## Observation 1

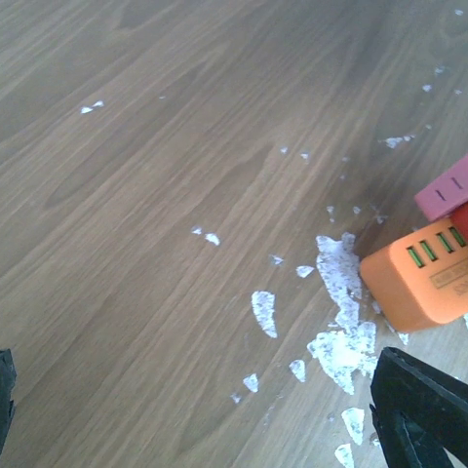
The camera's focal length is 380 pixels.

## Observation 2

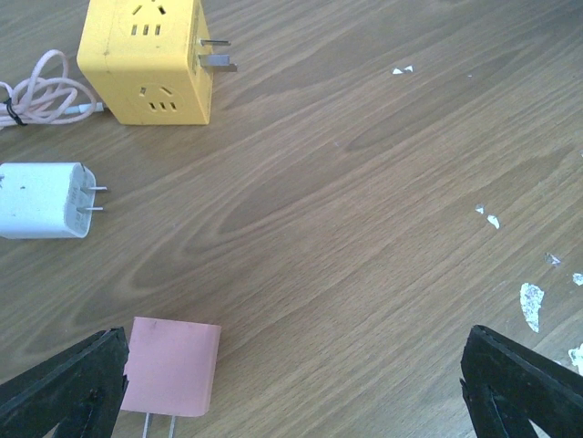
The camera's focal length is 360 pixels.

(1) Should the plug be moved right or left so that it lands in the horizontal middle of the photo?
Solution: Right
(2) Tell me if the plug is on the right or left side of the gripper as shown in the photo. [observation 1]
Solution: Right
